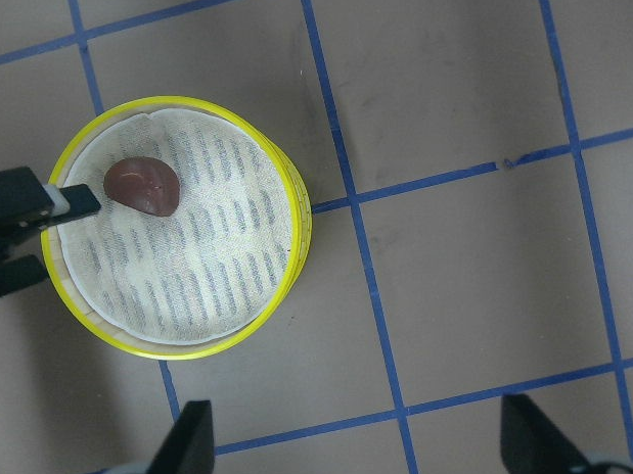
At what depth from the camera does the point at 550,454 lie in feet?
0.373

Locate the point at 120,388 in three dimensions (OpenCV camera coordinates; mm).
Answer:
(-221, 171, 535)

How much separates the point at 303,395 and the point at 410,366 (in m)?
0.123

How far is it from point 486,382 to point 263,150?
13.60 inches

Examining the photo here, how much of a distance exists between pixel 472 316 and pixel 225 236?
0.911 feet

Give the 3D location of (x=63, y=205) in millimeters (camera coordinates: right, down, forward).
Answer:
(-154, -19, 290)

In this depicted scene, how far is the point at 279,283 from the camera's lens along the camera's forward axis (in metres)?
0.394

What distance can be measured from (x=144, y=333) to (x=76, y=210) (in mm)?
157

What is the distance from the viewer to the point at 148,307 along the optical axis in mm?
434

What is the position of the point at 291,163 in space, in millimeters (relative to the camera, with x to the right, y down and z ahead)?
(-25, -74, 479)

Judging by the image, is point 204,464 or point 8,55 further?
point 8,55

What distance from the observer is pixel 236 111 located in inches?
19.74

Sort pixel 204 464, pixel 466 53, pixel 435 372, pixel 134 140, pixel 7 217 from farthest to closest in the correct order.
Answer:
pixel 435 372 → pixel 466 53 → pixel 134 140 → pixel 7 217 → pixel 204 464

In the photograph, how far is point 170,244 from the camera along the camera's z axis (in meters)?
0.429

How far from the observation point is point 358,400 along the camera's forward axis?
523 millimetres

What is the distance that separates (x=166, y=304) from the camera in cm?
43.4

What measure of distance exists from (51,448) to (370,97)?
53.4 centimetres

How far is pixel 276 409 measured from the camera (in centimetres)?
52.9

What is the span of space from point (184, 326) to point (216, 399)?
14.1 centimetres

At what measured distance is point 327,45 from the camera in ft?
1.610

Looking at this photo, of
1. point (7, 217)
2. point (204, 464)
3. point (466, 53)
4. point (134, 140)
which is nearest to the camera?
point (204, 464)

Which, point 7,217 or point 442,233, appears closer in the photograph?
point 7,217

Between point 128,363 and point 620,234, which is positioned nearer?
point 620,234
